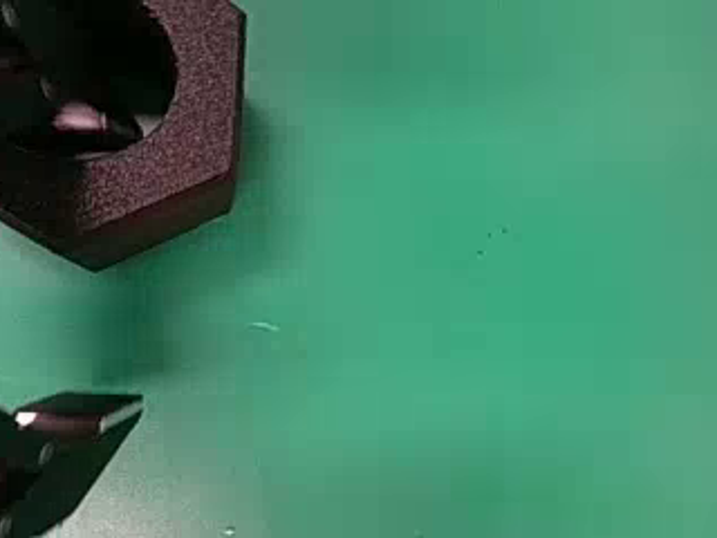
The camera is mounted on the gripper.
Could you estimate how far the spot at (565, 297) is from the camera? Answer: 9.1 inches.
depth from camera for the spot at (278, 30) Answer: Roughly 8.4 inches.
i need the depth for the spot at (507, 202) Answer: The depth is 9.1 inches.
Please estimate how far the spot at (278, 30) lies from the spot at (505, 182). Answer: Roughly 4.9 inches.
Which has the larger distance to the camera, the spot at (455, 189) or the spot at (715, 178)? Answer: It's the spot at (715, 178).
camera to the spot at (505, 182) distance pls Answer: Around 9.1 inches.
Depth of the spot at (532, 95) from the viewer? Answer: Depth: 9.5 inches.
